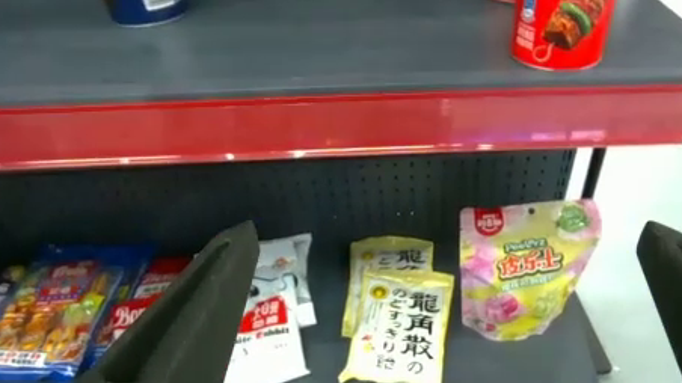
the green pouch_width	16.5 centimeters
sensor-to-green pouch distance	62.3 centimeters
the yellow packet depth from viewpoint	67.7 centimeters
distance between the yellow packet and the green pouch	17.8 centimeters
